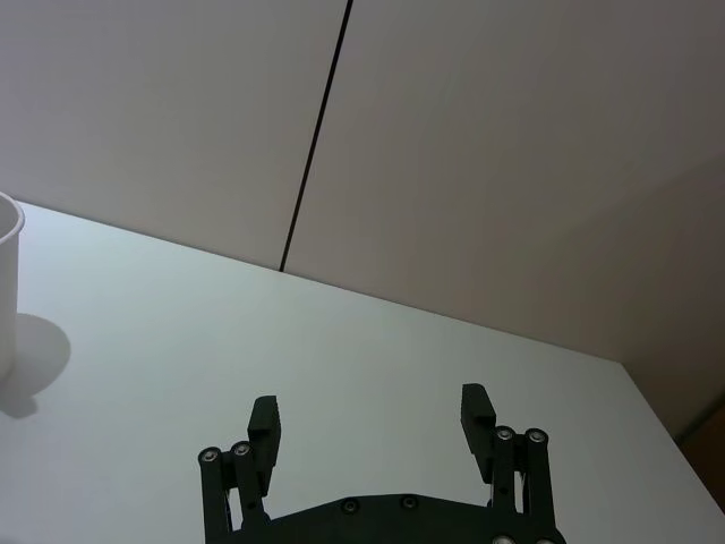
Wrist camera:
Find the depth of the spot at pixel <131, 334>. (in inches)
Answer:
~13.7 in
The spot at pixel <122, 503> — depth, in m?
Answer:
~0.256 m
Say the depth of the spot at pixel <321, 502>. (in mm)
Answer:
~292 mm
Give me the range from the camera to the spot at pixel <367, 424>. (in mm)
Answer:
~352 mm
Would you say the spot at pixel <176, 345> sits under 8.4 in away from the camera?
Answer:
no
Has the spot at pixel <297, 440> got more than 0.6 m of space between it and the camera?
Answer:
no
